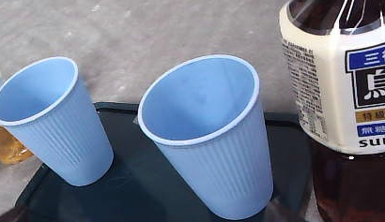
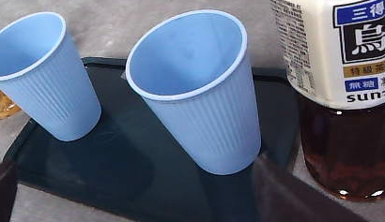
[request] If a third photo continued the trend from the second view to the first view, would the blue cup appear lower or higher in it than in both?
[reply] lower
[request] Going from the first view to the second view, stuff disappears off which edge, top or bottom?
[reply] top
